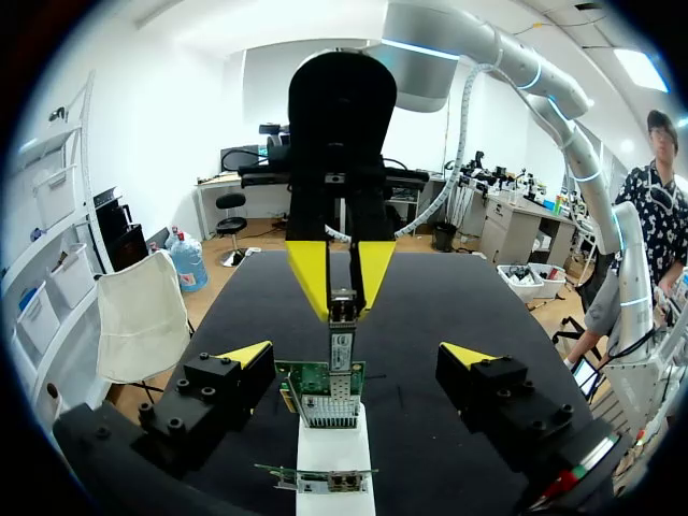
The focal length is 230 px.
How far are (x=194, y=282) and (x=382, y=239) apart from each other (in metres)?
1.95

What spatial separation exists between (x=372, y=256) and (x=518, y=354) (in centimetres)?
36.0

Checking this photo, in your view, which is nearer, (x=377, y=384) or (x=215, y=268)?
(x=377, y=384)

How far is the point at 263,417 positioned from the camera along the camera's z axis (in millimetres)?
218

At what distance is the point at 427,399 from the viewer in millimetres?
251

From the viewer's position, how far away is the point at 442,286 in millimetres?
481

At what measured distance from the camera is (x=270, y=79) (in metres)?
2.06

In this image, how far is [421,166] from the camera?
264.5cm

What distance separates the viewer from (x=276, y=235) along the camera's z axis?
255.3 cm

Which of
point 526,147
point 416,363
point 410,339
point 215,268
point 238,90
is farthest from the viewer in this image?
point 526,147

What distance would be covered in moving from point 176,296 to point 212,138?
2.50 m

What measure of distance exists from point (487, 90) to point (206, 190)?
3.87 m

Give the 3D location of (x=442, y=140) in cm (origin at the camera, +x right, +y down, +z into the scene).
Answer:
(114.3, -159.8, 247.6)

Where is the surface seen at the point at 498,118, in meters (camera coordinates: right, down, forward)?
(1.960, -1.968, 2.148)

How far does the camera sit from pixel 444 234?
2205mm

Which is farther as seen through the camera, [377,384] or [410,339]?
[410,339]

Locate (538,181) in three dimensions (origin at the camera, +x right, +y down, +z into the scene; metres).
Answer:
(2.375, -1.061, 2.065)

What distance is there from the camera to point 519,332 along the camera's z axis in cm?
34.1

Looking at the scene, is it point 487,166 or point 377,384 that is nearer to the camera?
point 377,384

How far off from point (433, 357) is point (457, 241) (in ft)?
8.09

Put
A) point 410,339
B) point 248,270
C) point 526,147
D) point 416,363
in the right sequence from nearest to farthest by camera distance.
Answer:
1. point 416,363
2. point 410,339
3. point 248,270
4. point 526,147

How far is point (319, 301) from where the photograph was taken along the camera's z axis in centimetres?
11.8

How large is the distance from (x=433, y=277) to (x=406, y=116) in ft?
8.72
